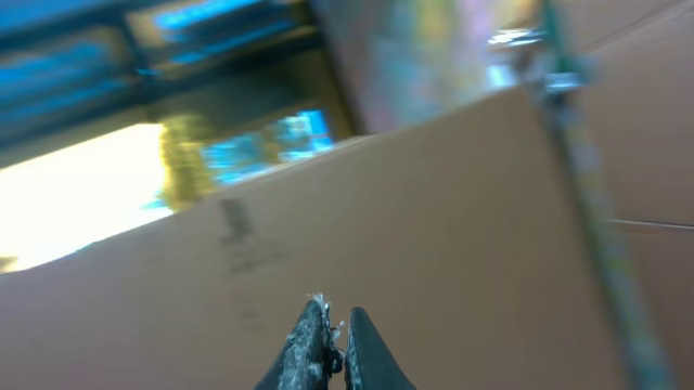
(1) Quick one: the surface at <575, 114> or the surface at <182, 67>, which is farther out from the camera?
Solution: The surface at <182, 67>
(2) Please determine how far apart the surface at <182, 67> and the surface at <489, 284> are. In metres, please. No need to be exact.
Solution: 3.2 metres
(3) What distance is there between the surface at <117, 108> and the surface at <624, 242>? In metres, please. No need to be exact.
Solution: 3.4 metres
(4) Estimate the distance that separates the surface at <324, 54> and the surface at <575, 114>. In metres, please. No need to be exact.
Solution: 2.9 metres
